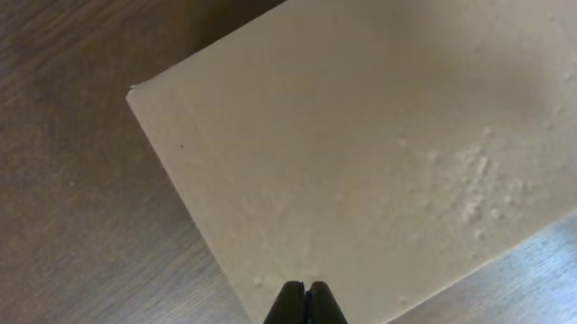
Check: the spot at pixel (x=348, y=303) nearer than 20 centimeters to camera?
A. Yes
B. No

A

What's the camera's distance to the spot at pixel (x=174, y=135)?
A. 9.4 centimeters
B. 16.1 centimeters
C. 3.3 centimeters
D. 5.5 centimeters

B

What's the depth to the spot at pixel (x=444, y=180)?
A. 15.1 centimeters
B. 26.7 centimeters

A

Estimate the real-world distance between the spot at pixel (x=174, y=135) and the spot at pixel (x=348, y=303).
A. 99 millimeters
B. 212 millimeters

A

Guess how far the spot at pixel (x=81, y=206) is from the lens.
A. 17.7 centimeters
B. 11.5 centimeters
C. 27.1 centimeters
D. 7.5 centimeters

C

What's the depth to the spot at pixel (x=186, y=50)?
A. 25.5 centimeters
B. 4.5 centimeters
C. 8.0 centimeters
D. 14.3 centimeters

A

